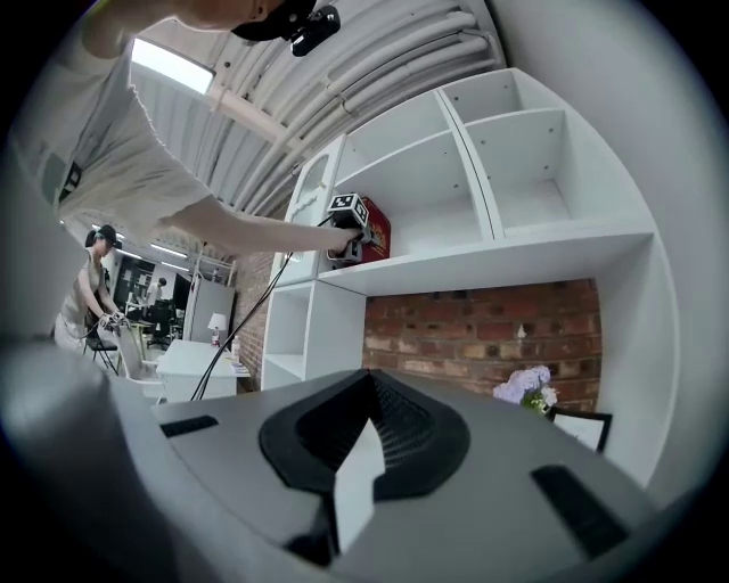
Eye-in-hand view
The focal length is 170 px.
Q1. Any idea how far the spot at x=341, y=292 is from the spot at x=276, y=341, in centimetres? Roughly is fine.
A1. It comes to 33 centimetres.

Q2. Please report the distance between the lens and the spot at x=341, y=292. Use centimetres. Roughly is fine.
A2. Depth: 51 centimetres.

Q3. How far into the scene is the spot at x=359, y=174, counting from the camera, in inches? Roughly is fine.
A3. 18 inches or so.

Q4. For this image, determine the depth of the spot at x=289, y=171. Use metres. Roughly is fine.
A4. 1.47 metres.

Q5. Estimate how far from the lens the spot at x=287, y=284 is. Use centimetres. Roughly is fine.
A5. The spot at x=287, y=284 sits about 54 centimetres away.

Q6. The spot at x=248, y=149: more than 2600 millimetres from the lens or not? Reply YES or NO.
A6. NO

